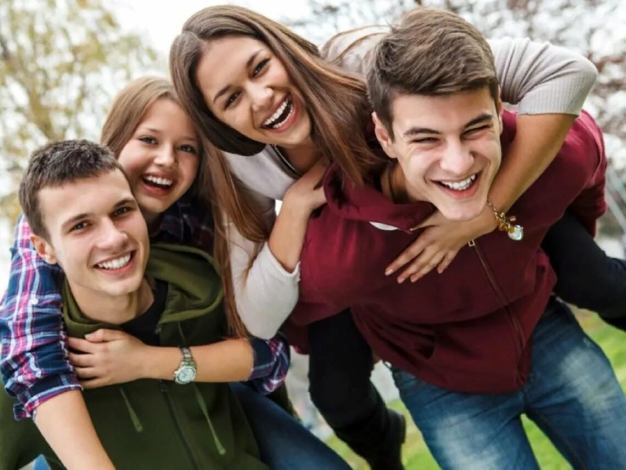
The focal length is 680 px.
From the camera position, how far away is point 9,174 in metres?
5.96

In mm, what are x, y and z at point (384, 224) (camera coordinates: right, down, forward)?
(217, -31, 2049)

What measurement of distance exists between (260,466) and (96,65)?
431cm

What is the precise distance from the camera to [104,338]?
229cm

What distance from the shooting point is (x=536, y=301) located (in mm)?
2355

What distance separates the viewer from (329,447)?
2.72 m

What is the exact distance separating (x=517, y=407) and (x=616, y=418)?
0.34 metres

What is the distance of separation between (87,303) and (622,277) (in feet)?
6.29

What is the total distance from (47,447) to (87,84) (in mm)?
4070

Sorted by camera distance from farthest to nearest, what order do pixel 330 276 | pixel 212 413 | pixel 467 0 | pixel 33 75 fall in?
pixel 467 0 → pixel 33 75 → pixel 212 413 → pixel 330 276

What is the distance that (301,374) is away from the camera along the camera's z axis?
827cm

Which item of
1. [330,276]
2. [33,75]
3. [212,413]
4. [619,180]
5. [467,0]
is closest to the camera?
[330,276]

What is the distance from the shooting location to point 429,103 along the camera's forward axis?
1.80 m

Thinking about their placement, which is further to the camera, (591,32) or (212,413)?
(591,32)

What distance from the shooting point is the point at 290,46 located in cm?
223

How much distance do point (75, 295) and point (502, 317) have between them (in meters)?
1.45

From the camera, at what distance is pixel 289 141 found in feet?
7.39

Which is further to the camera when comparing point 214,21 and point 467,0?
point 467,0

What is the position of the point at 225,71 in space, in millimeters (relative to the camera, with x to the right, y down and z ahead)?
(-283, -525, 2195)

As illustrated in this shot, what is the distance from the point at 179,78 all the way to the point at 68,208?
0.56m

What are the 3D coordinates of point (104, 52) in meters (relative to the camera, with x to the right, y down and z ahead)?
(-1.77, -1.55, 5.82)

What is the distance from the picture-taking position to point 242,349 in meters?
2.45

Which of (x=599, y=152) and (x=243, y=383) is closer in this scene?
(x=599, y=152)
